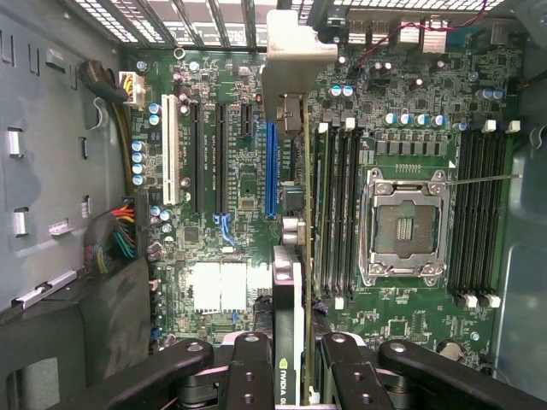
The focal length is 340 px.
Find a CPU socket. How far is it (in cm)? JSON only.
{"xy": [403, 221], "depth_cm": 28.8}
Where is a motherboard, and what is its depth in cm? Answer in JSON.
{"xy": [396, 117], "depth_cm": 27.8}
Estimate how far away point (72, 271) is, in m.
0.20
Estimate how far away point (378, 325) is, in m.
0.30
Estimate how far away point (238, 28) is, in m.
0.23
